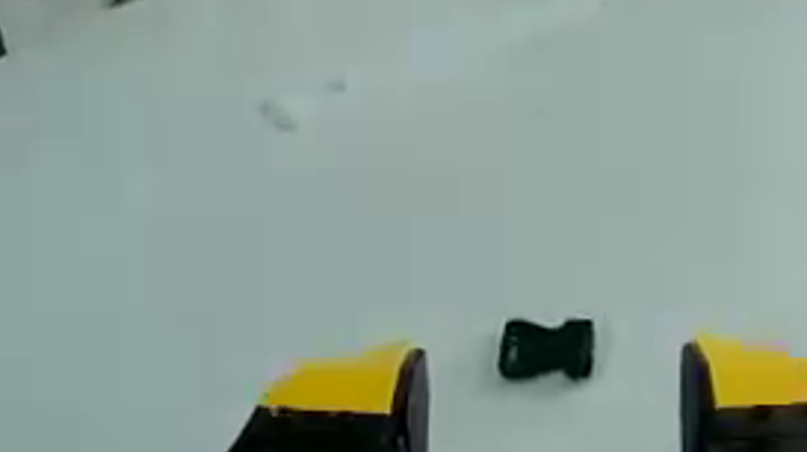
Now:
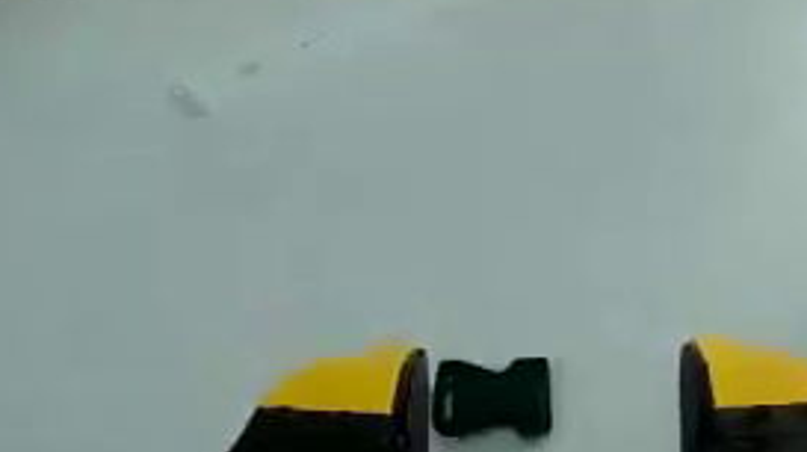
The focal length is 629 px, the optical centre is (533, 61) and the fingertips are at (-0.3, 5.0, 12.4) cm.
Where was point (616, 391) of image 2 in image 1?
[630, 385]
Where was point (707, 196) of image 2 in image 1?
[734, 208]
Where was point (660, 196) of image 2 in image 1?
[693, 205]
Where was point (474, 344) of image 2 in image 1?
[530, 311]
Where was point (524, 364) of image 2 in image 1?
[574, 324]
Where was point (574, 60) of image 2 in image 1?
[623, 85]
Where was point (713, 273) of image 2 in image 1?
[741, 283]
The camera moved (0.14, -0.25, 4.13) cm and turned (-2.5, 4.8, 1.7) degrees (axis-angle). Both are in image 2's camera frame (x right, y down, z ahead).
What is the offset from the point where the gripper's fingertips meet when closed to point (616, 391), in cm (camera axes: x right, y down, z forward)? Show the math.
Match in image 1: (630, 385)
Lens distortion: too large to triangulate
Estimated depth: about 13.9 cm
Right of the camera: about 2.0 cm
Down from the camera: about 8.1 cm
From the fingertips = (right, down, depth) - fingertips = (2.0, 8.1, 13.9) - (-0.3, 5.0, 12.4) = (2.3, 3.1, 1.5) cm
Between the fingers? no
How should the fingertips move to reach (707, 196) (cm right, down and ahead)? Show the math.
Match in image 1: (734, 208)
Lens distortion: small
With the camera's turn undone = (734, 208) rotated by (2.5, -4.8, -1.7) degrees = (680, 171)
Shift in x = 680 - 707 = -27 px
Pixels from centre = 680 - 533 = 147 px
Depth = (focal length * move right - pixels from centre * move ahead) / shift = (629 * 0.14 - 147 * 4.13) / (-27) = (88.06 - 607.11) / (-27) = -519.05 / (-27) = 19.2 cm
Right of the camera: about 5.5 cm
Down from the camera: about 4.3 cm
From the fingertips = (right, down, depth) - fingertips = (5.5, 4.3, 19.2) - (-0.3, 5.0, 12.4) = (5.8, -0.7, 6.8) cm
Between the fingers? no
